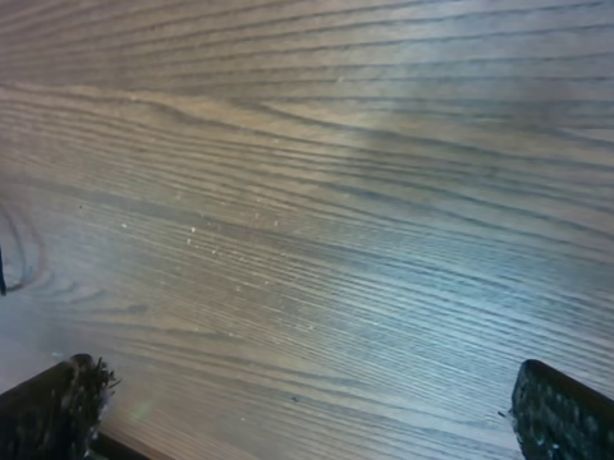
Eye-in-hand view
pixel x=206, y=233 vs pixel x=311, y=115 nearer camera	pixel x=311, y=115
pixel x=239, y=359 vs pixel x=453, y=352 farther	pixel x=239, y=359
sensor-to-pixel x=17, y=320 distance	17.4 in
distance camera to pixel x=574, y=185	6.5 in
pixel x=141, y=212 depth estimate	11.4 in
